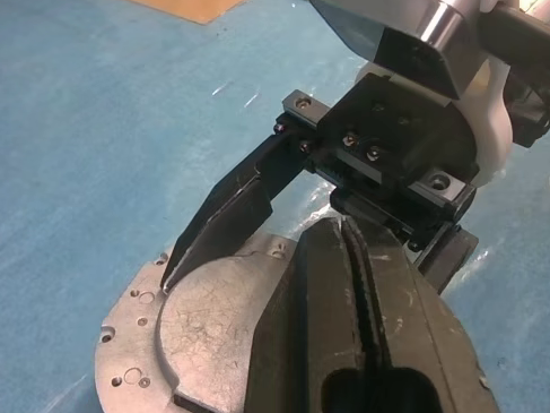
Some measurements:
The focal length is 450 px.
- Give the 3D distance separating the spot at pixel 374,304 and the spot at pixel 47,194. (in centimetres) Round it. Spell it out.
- twenty-one centimetres
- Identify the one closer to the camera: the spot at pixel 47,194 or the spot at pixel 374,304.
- the spot at pixel 374,304
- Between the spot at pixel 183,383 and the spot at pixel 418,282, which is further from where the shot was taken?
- the spot at pixel 183,383
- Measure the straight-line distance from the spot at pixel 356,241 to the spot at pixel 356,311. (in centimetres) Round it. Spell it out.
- two centimetres
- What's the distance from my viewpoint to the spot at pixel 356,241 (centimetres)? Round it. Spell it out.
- eight centimetres
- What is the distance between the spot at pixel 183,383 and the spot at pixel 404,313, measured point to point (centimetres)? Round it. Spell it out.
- eight centimetres
